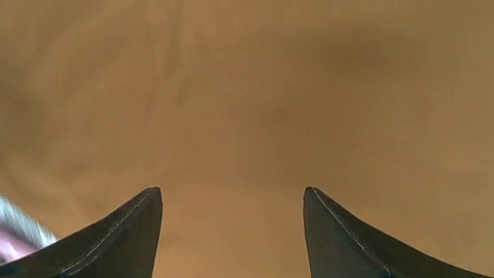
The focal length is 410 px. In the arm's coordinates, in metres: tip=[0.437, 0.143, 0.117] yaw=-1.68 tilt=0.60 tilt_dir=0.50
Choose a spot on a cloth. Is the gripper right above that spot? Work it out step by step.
Cloth: at (233, 53)
Where the gripper would land: (298, 116)
Offset right in the image: about -0.041 m
Offset up in the image: about 0.035 m
Image right, in the arm's axes = (cos(yaw), sin(yaw)) = (cos(-1.68), sin(-1.68)) = (-0.109, -0.994)
Image up, in the arm's axes = (-sin(yaw), cos(yaw)) = (0.994, -0.109)
Move = offset right * image right + offset up * image up = -0.041 * (-0.109, -0.994) + 0.035 * (0.994, -0.109) = (0.039, 0.037) m
New position = tip + move = (0.437, 0.143) + (0.039, 0.037) = (0.476, 0.180) m
Distance to move = sqrt(0.039^2 + 0.037^2) = 0.054 m
Lined up (within 0.02 m)? 0.054 >= 0.02, so no
